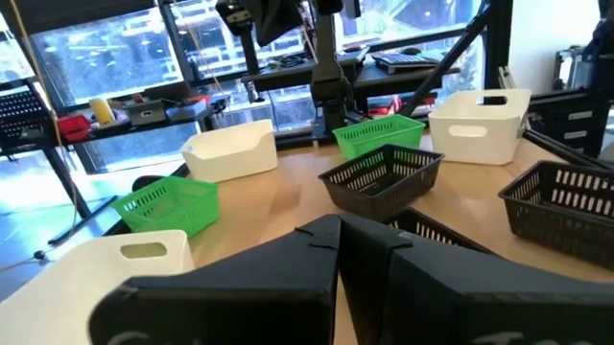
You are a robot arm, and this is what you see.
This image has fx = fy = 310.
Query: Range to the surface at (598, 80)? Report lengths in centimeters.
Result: approx. 74.2 centimeters
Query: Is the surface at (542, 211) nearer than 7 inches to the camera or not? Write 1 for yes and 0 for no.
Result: 0
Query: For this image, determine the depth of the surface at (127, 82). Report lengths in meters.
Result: approx. 3.155 meters
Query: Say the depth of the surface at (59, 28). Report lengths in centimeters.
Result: approx. 302.3 centimeters
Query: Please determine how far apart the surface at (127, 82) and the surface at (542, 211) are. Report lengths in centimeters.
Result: approx. 367.1 centimeters
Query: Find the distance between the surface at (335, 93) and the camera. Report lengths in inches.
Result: approx. 29.1 inches
